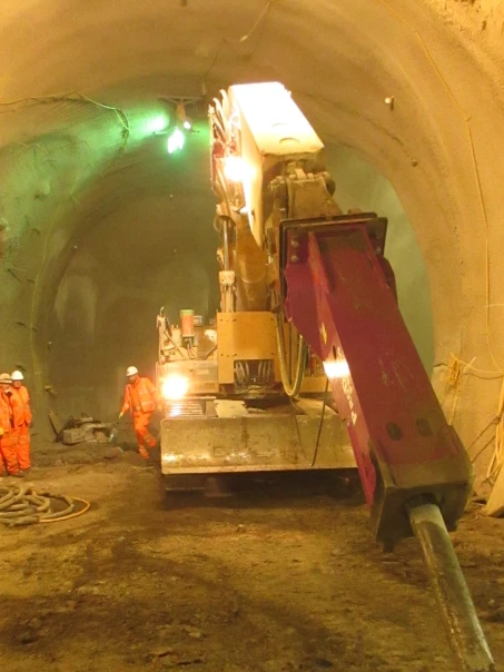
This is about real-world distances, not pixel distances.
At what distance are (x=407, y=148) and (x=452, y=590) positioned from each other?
6192 millimetres

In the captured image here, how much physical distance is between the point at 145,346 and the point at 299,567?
45.3 ft

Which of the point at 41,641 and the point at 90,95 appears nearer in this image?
the point at 41,641

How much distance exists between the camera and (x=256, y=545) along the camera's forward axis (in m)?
4.68

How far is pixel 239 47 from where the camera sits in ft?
25.6

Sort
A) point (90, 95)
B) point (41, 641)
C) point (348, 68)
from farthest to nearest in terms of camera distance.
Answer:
point (90, 95), point (348, 68), point (41, 641)

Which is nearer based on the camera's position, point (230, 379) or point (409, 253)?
point (230, 379)

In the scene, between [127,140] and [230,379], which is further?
[127,140]

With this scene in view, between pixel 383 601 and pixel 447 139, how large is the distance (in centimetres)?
461

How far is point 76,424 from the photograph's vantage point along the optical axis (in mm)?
13158

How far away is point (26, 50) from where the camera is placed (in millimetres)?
6510

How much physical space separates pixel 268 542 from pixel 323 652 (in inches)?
68.0

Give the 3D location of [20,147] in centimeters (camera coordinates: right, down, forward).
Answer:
(-327, -266, 890)

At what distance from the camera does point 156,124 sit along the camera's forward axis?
35.8ft

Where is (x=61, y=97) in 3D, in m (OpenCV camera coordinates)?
(-2.45, -3.07, 8.12)

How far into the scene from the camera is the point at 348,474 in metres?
6.12

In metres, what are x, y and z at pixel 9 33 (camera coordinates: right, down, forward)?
(-2.34, -2.91, 6.09)

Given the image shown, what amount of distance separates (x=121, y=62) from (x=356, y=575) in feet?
22.4

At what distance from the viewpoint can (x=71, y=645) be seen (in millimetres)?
3142

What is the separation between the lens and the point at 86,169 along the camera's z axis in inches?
448

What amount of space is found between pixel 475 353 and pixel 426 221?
1893mm

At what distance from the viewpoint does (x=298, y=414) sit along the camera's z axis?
19.3 ft

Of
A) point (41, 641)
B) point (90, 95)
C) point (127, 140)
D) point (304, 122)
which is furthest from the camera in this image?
point (127, 140)
